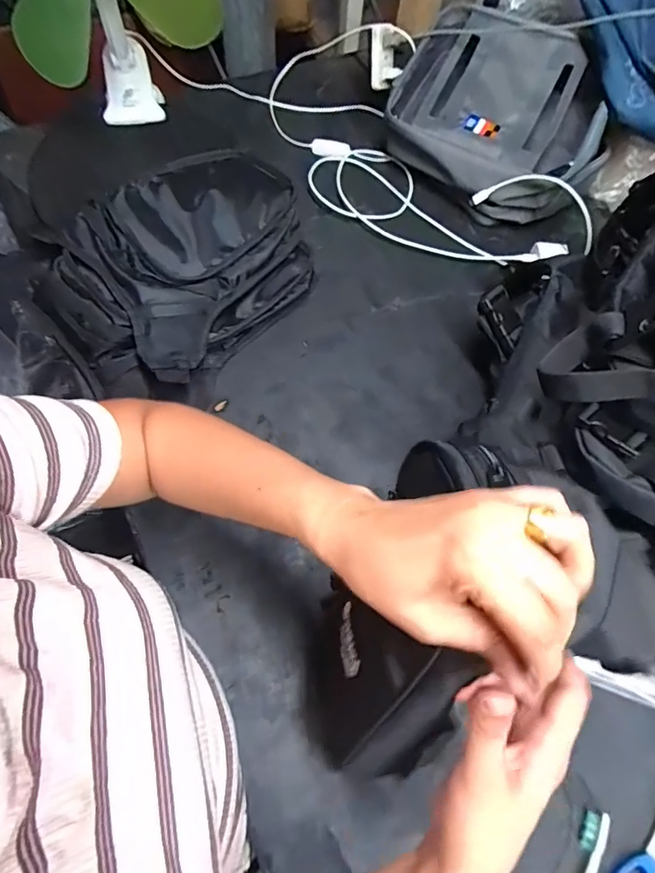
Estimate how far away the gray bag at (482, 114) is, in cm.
69.7
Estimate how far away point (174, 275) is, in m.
0.544
